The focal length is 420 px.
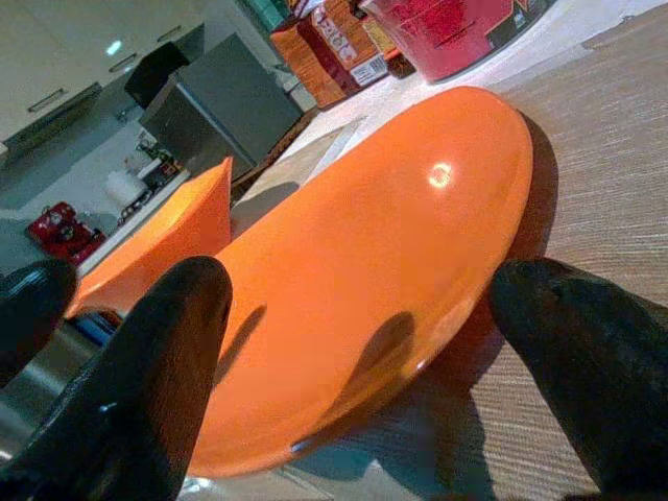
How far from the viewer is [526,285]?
8.6 cm

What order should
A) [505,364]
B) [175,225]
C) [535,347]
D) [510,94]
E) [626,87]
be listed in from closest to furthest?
[535,347]
[505,364]
[626,87]
[510,94]
[175,225]

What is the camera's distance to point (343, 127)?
1.450 ft

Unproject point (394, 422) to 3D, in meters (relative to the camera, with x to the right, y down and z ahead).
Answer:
(0.016, 0.048, 0.115)

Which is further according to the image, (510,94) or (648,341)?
(510,94)

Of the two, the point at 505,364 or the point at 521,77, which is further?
the point at 521,77

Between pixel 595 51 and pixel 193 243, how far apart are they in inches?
10.89

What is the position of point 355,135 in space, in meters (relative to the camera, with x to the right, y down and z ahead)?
(0.018, -0.103, 0.391)

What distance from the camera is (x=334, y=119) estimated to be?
1.722 feet

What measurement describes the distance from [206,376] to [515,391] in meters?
0.070

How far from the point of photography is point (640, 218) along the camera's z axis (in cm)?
11.1

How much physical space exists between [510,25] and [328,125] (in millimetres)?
265

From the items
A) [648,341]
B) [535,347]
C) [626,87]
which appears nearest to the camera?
[648,341]

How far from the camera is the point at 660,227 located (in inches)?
4.13

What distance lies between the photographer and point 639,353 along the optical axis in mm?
60

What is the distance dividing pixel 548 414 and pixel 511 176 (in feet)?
0.254

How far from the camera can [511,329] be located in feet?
0.300

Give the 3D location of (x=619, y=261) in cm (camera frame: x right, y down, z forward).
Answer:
(7.2, 0.4, 10.5)

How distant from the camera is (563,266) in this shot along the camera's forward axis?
0.087m

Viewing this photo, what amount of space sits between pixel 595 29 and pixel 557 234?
6.23 inches

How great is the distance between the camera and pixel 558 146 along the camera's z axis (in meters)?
0.159

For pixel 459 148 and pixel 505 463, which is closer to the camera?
pixel 505 463

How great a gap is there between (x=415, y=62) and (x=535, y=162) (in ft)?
0.712
